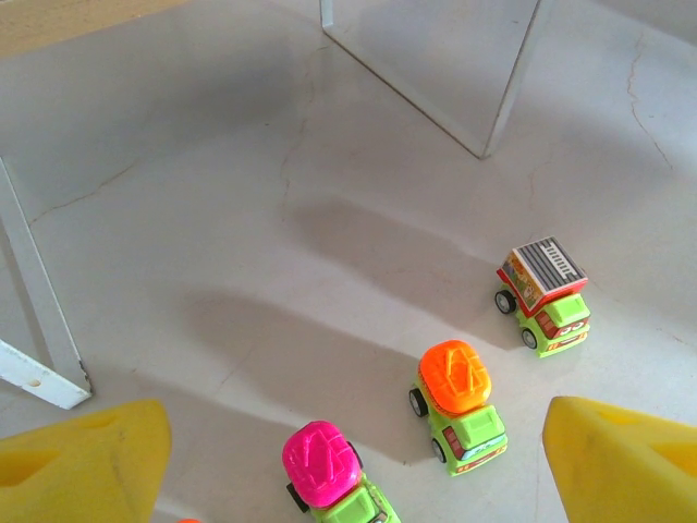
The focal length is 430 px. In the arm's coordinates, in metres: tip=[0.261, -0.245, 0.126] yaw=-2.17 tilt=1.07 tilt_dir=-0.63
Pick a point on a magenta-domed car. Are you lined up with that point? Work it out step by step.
Magenta-domed car: at (325, 469)
Where the gripper would land if lowered vertically: (349, 479)
Gap right in the image ≈ -0.009 m
Gap up in the image ≈ 0.003 m
Image right, in the arm's axes = (cos(yaw), sin(yaw)) = (cos(-2.17), sin(-2.17)) = (-0.564, -0.826)
Image up, in the arm's axes = (-sin(yaw), cos(yaw)) = (0.826, -0.564)
Move = gap right * image right + gap up * image up = -0.009 * (-0.564, -0.826) + 0.003 * (0.826, -0.564) = (0.008, 0.006) m
Goal = tip + move = (0.261, -0.245) + (0.008, 0.006) = (0.269, -0.239) m
Length of the move = sqrt(0.008^2 + 0.006^2) = 0.010 m
Lined up (within 0.02 m)? 0.010 < 0.02, so yes
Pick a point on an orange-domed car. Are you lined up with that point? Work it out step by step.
Orange-domed car: at (460, 403)
Where the gripper would land if lowered vertically: (349, 479)
Gap right in the image ≈ 0.045 m
Gap up in the image ≈ 0.027 m
Image right, in the arm's axes = (cos(yaw), sin(yaw)) = (cos(-2.17), sin(-2.17)) = (-0.564, -0.826)
Image up, in the arm's axes = (-sin(yaw), cos(yaw)) = (0.826, -0.564)
Move = gap right * image right + gap up * image up = 0.045 * (-0.564, -0.826) + 0.027 * (0.826, -0.564) = (-0.003, -0.052) m
Goal = tip + move = (0.261, -0.245) + (-0.003, -0.052) = (0.258, -0.297) m
Length of the move = sqrt((-0.003)^2 + (-0.052)^2) = 0.052 m
Lined up (within 0.02 m)? 0.052 >= 0.02, so no
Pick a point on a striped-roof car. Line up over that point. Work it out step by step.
Striped-roof car: at (547, 287)
Where the gripper would land if lowered vertically: (349, 479)
Gap right in the image ≈ 0.093 m
Gap up in the image ≈ 0.080 m
Image right, in the arm's axes = (cos(yaw), sin(yaw)) = (cos(-2.17), sin(-2.17)) = (-0.564, -0.826)
Image up, in the arm's axes = (-sin(yaw), cos(yaw)) = (0.826, -0.564)
Move = gap right * image right + gap up * image up = 0.093 * (-0.564, -0.826) + 0.080 * (0.826, -0.564) = (0.014, -0.122) m
Goal = tip + move = (0.261, -0.245) + (0.014, -0.122) = (0.275, -0.367) m
Length of the move = sqrt(0.014^2 + (-0.122)^2) = 0.123 m
Lined up to begin with (within 0.02 m)? 0.123 >= 0.02, so no
